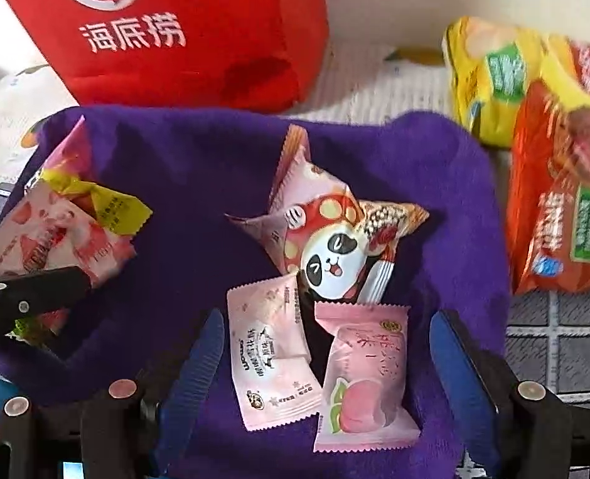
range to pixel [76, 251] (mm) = 181
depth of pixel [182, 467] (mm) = 159
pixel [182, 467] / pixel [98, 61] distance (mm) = 284
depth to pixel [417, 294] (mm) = 189
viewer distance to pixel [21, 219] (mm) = 179
